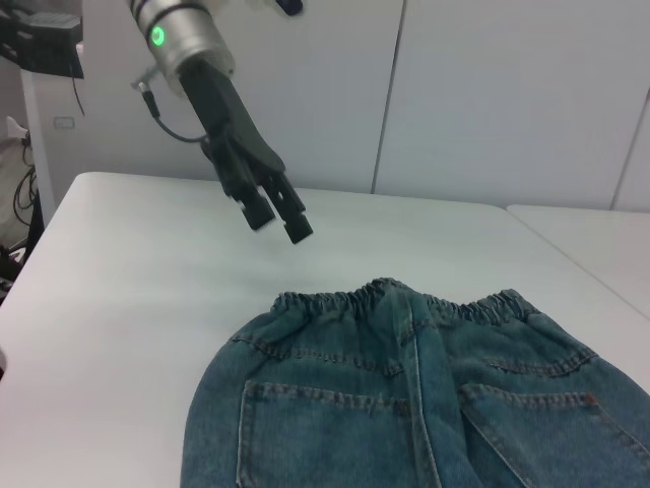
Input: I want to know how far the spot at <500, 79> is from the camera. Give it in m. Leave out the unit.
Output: 0.854
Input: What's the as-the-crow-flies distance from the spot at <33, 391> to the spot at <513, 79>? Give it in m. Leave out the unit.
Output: 0.718
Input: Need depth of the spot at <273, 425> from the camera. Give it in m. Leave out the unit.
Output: 0.371
